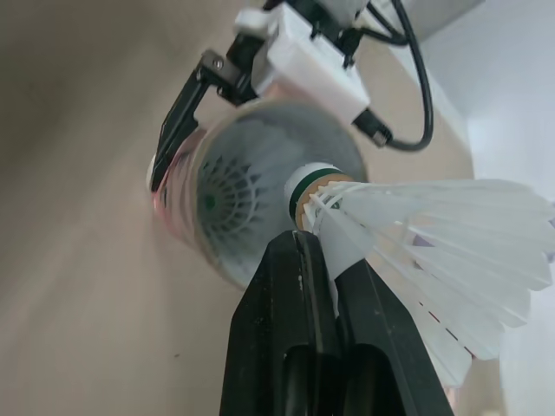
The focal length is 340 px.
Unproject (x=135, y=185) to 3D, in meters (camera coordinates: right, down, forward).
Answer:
(-0.094, -0.016, 0.223)

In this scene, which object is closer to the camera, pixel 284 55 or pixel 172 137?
pixel 284 55

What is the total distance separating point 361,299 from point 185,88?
0.538 feet

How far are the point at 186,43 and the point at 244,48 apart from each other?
0.131m

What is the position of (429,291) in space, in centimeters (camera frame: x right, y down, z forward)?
(3.9, 2.1, 8.7)

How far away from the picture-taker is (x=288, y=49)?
0.121 m

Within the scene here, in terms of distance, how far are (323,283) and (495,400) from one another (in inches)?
23.11

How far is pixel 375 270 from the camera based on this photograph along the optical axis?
74 mm

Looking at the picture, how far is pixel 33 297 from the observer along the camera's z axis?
169 mm

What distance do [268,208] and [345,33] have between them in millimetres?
123

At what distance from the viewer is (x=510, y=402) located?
0.493 metres

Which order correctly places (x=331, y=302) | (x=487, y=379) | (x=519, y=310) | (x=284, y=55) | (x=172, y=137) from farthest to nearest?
(x=487, y=379) → (x=172, y=137) → (x=284, y=55) → (x=519, y=310) → (x=331, y=302)

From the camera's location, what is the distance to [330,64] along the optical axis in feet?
0.421

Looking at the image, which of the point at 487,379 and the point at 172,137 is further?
the point at 487,379

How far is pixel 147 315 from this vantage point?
204mm

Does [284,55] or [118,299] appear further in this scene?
[118,299]

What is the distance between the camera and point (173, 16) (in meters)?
0.285

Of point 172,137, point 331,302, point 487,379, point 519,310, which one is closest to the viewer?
point 331,302

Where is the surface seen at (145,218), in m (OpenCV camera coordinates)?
(-0.087, 0.006, 0.221)

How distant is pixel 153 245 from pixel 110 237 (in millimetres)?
26

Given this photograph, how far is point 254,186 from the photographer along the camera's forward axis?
139 millimetres

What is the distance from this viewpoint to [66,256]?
18.4cm
